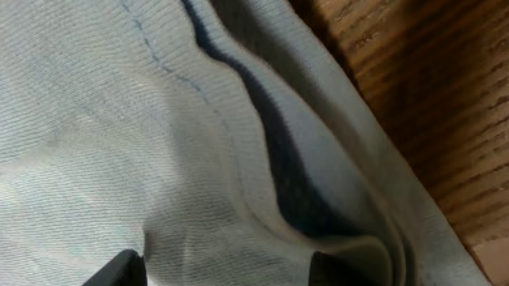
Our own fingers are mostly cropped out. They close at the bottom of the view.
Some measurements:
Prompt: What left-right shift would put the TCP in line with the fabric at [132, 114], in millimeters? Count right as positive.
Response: -20

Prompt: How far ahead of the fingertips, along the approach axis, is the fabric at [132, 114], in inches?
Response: 0.5

